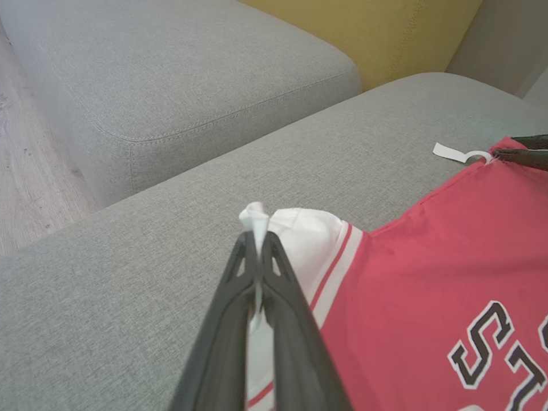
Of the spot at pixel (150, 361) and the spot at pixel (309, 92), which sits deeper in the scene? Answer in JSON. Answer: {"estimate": "spot at pixel (309, 92)"}
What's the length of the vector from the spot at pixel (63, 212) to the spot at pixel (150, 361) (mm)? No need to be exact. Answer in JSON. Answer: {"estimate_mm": 695}
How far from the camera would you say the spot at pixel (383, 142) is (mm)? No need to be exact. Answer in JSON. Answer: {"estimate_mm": 337}
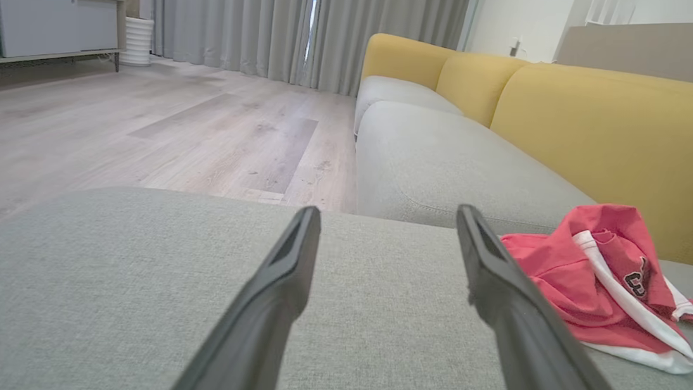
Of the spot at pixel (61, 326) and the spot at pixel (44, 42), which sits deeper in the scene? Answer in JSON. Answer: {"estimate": "spot at pixel (44, 42)"}
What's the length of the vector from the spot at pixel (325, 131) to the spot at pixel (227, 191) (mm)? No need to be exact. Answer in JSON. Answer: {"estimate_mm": 1056}
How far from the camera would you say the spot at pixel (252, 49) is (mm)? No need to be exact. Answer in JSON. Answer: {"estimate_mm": 3492}
